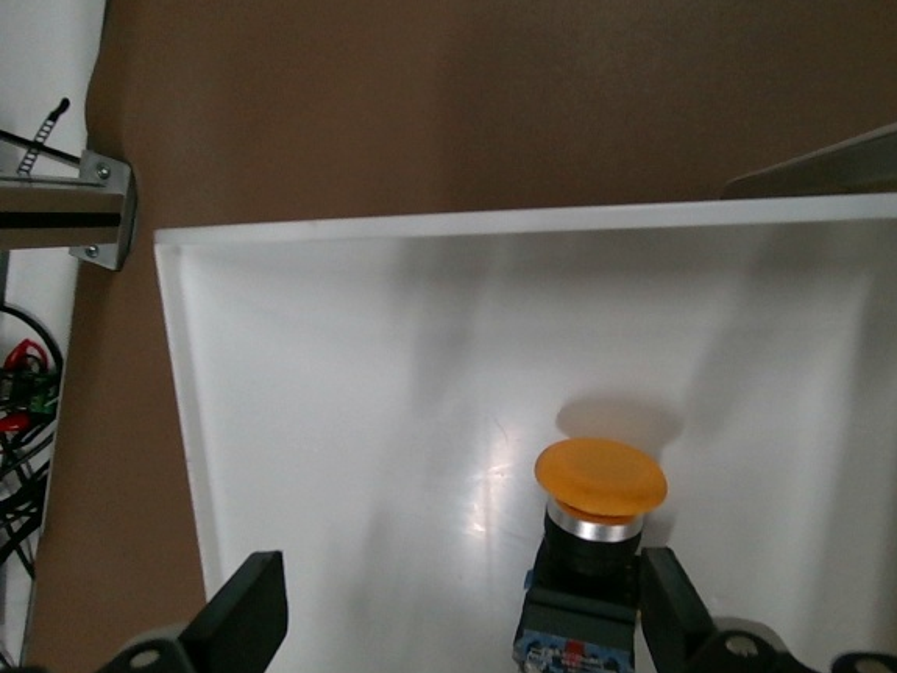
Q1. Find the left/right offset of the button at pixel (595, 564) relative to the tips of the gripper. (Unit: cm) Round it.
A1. Approximately 4 cm to the right.

